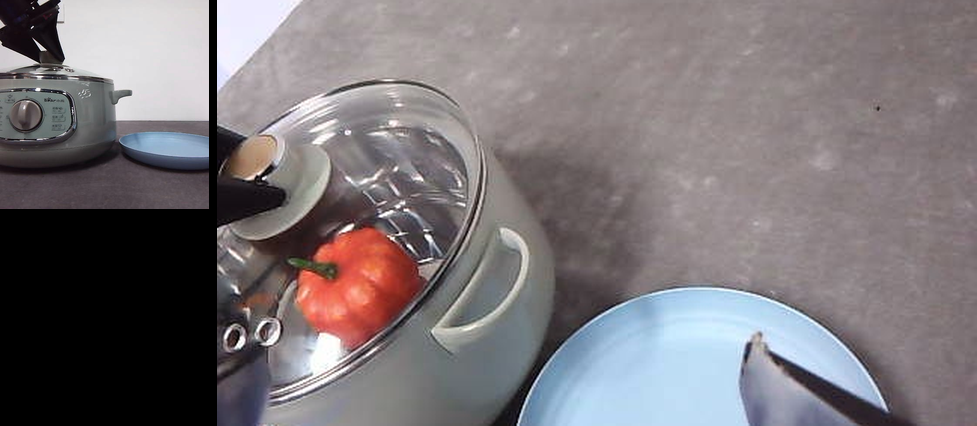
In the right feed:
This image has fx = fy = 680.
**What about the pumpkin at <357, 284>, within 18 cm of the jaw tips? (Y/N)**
N

